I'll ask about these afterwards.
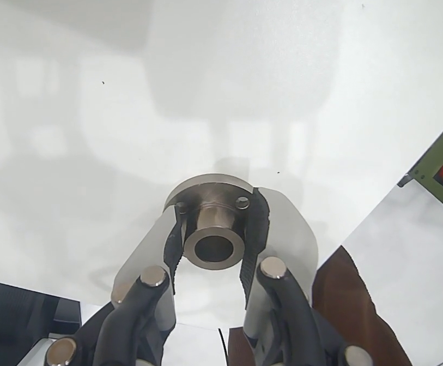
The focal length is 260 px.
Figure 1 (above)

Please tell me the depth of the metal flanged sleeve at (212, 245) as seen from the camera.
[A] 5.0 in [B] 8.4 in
A
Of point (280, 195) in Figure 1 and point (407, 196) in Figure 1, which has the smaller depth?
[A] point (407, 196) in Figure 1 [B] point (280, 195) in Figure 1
B
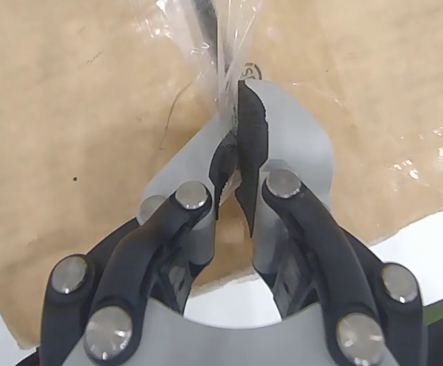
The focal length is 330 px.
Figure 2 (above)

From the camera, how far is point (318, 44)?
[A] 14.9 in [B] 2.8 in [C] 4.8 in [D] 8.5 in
C
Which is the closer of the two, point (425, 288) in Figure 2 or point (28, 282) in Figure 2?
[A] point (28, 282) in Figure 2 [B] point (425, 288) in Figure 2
A
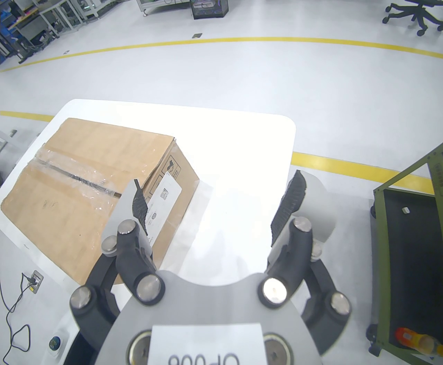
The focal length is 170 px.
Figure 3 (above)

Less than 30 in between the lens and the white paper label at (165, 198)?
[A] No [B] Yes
B
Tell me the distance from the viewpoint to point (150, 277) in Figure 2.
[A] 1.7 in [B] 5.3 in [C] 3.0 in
C
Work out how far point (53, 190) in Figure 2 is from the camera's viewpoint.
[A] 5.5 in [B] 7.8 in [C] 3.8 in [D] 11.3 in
A
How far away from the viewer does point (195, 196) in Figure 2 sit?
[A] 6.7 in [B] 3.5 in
B
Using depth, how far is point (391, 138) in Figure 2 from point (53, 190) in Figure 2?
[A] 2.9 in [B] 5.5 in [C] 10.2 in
B
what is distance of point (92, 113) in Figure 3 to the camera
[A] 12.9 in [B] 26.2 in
B
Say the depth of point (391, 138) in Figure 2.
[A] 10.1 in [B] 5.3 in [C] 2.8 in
B
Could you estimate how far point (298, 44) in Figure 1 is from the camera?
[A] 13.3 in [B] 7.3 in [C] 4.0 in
C
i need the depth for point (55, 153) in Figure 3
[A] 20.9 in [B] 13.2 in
B
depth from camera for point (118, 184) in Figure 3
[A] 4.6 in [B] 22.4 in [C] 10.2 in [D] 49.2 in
C
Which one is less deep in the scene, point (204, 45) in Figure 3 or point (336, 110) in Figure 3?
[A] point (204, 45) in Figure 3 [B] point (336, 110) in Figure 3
B
